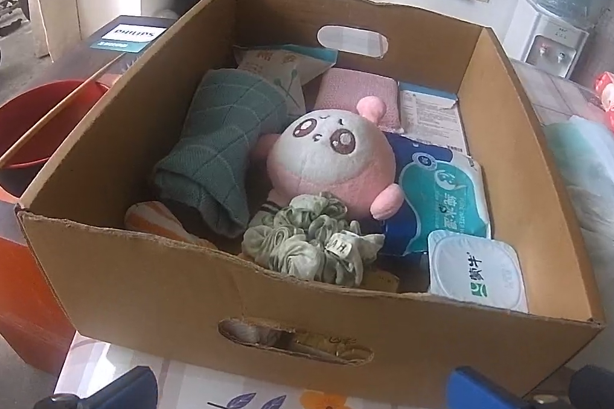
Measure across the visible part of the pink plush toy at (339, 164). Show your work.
Actual span ≈ 8.9 cm
Edges: (271, 179), (393, 154)
Apparent span = √((393 - 271)² + (179 - 154)²) = 125 px
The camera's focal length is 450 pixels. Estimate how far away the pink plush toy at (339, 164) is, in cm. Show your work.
Depth = focal length · actual span / apparent span = 450 · 8.9 / 125 = 32.0 cm
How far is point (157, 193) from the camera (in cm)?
29.7
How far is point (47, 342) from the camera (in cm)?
55.3
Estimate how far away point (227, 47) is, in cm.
42.8
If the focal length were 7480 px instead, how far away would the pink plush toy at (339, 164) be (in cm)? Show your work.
Depth = focal length · actual span / apparent span = 7480 · 8.9 / 125 = 532.6 cm
